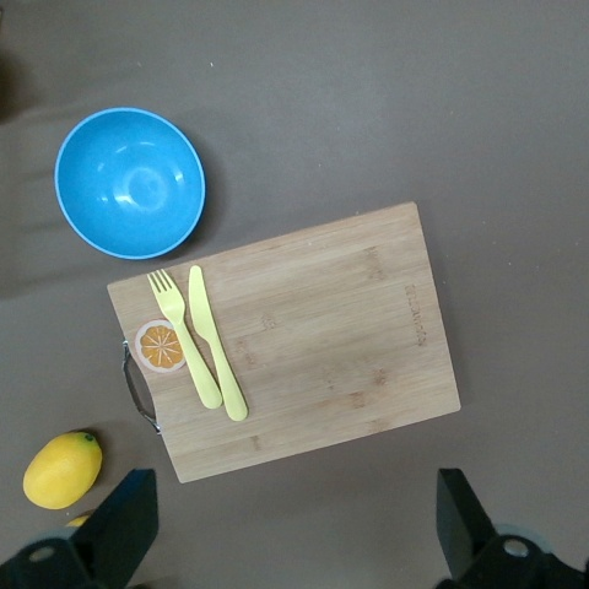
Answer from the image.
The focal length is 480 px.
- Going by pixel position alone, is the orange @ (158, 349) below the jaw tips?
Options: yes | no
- no
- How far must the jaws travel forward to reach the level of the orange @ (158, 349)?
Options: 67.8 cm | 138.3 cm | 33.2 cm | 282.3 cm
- 33.2 cm
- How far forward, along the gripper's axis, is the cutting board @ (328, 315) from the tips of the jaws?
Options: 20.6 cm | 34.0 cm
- 34.0 cm
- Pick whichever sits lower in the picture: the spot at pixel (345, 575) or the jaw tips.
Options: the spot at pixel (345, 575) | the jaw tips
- the spot at pixel (345, 575)
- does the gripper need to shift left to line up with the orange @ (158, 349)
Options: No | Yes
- Yes
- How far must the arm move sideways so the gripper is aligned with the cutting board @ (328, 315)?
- Right 1.0 cm
